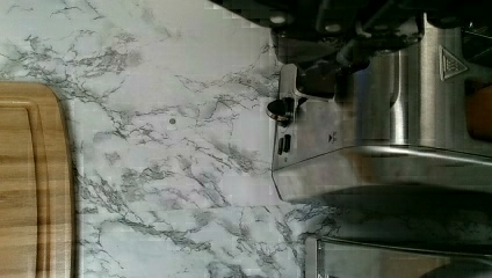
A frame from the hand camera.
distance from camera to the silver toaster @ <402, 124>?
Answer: 0.208m
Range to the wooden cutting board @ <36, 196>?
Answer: 0.296m
